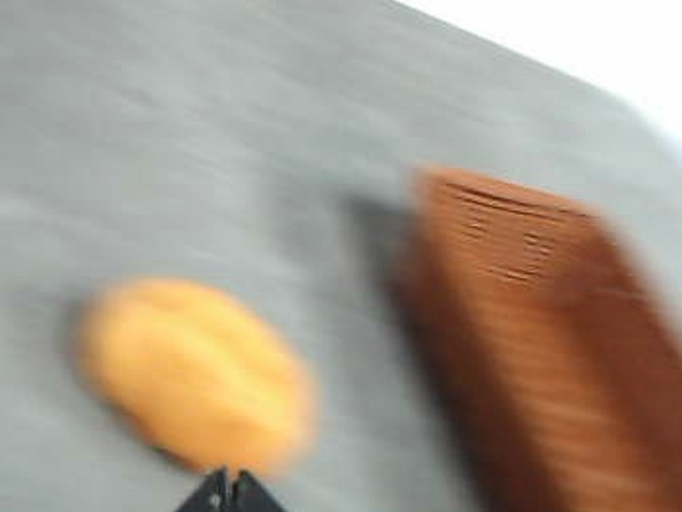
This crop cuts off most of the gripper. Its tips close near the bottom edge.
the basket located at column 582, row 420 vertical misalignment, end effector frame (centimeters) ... down: 16.1
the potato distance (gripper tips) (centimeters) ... 18.5
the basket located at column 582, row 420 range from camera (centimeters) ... 51.4
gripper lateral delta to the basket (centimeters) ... right: 20.6
